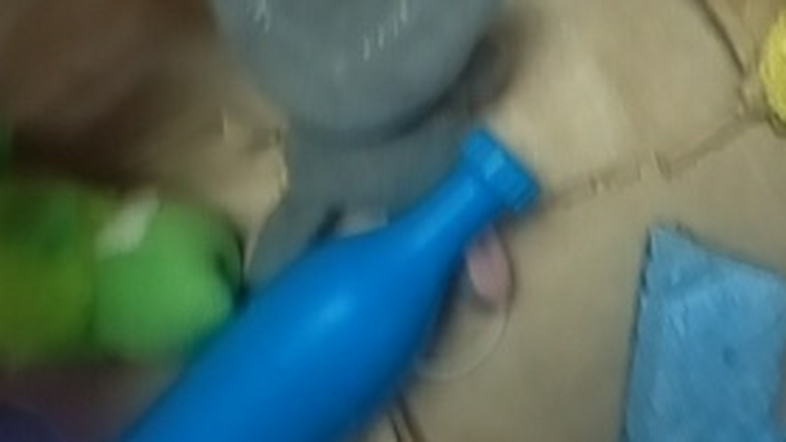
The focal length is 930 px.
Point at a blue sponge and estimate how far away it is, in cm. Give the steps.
Position in the image: (717, 317)
Endpoints: (628, 407), (772, 424)
Apparent span = sqrt((772 - 628)**2 + (424 - 407)**2) = 145 px
True span ~ 2.8 cm
Depth = focal length * true span / apparent span = 930 * 2.8 / 145 = 18.0 cm
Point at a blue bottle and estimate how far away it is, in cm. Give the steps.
Position in the image: (320, 351)
Endpoints: (252, 298), (373, 419)
Apparent span = sqrt((373 - 252)**2 + (419 - 298)**2) = 171 px
True span ~ 3.4 cm
Depth = focal length * true span / apparent span = 930 * 3.4 / 171 = 18.5 cm
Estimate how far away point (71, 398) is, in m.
0.21
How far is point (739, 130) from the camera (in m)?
0.20
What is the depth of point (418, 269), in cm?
17.6
